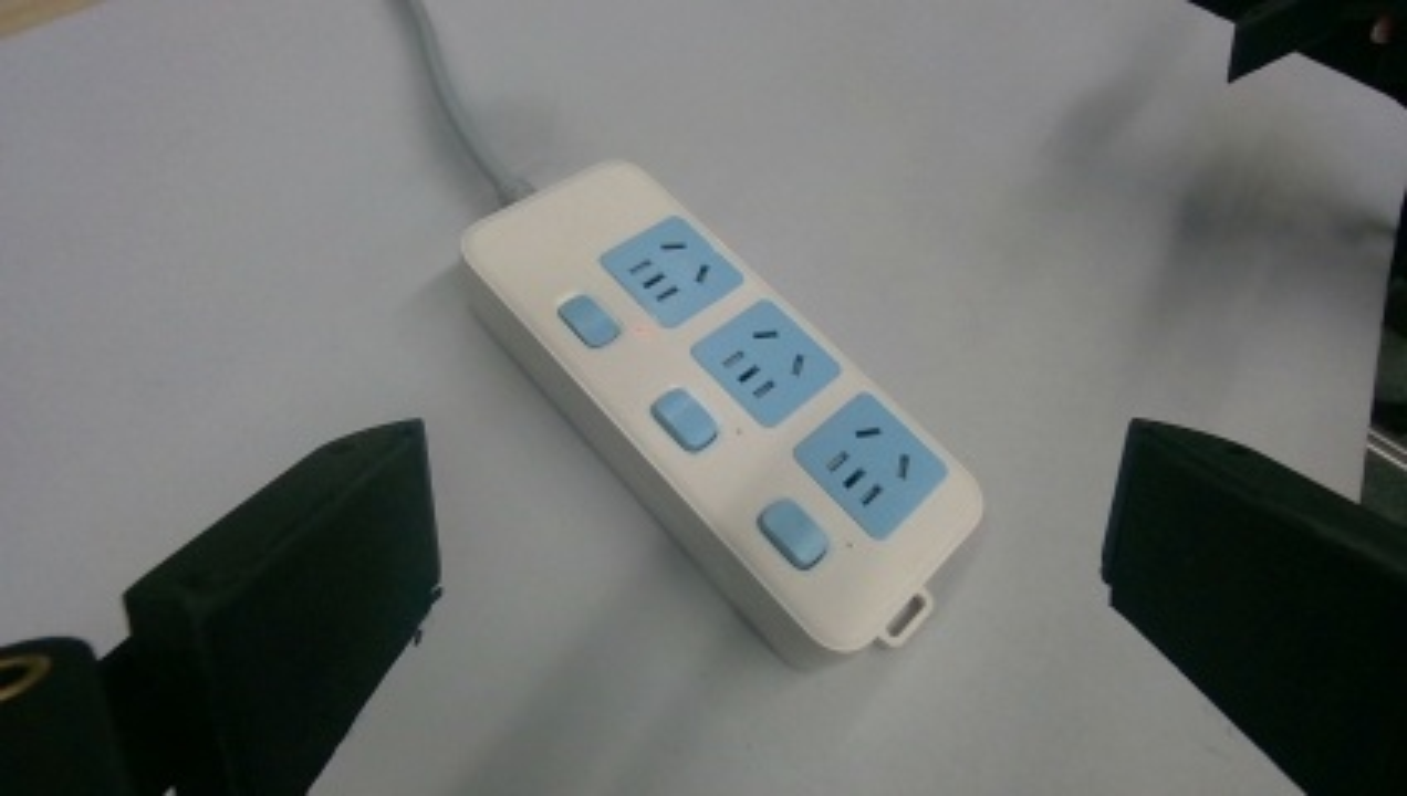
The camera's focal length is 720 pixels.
Q1. 3 cm of clearance, enough for the power strip?
(A) No
(B) Yes
A1. A

Q2. Measure longest side of the power strip.
(A) 8.3 cm
(B) 17.5 cm
(C) 36.8 cm
A2. B

